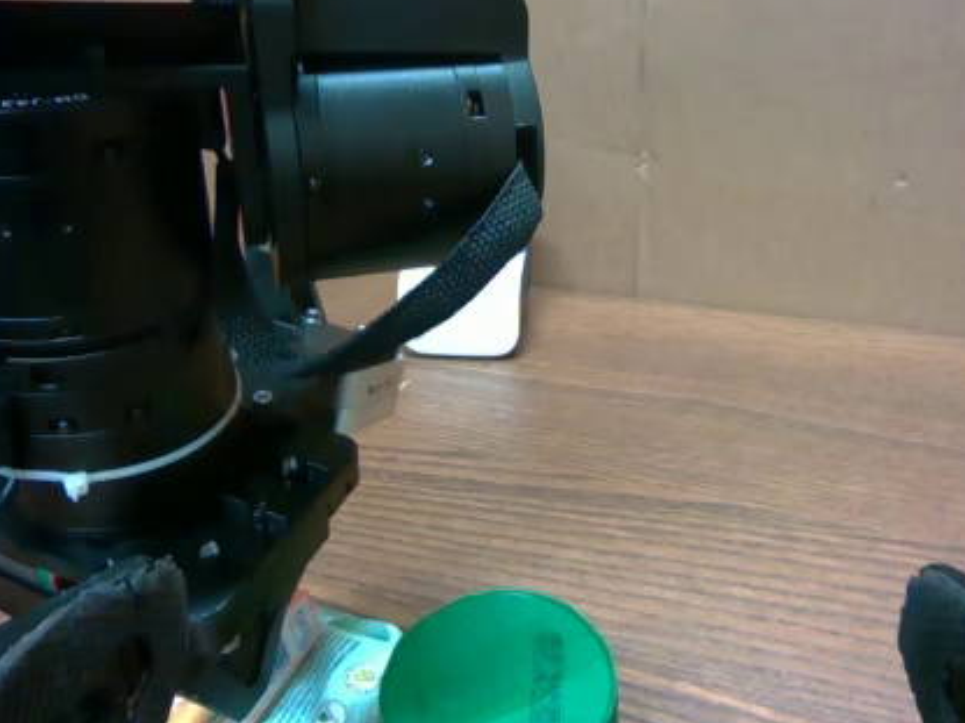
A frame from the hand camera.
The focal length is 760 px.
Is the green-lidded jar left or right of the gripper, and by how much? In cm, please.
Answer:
left 1.2 centimetres
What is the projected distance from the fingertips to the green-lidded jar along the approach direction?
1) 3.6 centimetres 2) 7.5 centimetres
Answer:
2) 7.5 centimetres
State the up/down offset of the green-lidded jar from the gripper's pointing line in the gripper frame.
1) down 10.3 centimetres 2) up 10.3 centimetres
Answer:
1) down 10.3 centimetres
